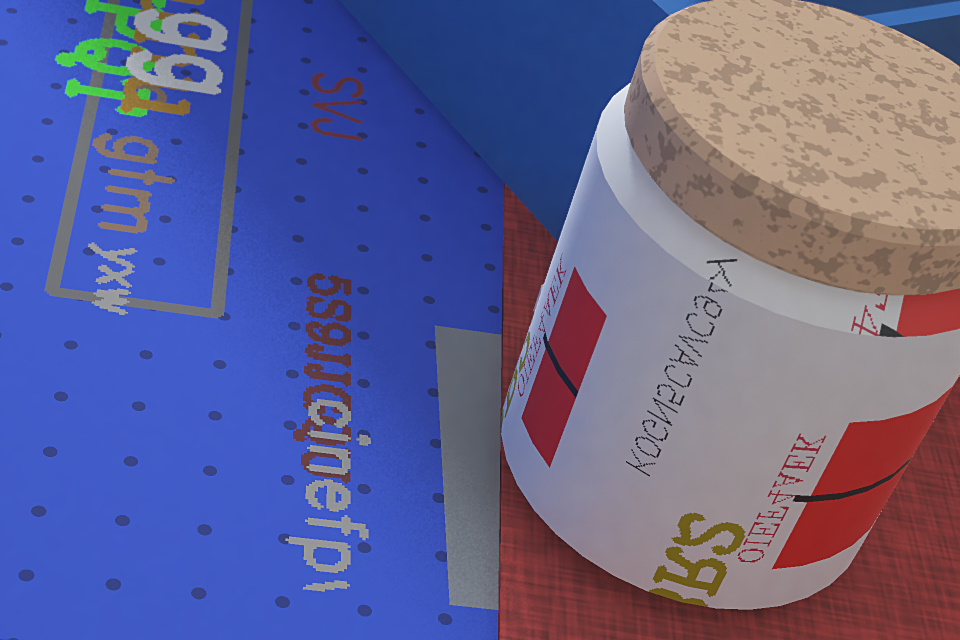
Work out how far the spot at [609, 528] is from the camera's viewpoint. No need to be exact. 33 cm
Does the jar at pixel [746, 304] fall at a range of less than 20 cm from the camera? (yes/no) no
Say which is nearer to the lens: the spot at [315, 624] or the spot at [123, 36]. the spot at [315, 624]
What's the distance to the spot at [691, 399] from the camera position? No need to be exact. 30 cm
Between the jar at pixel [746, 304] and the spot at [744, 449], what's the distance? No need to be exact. 3 cm
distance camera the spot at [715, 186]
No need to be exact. 28 cm
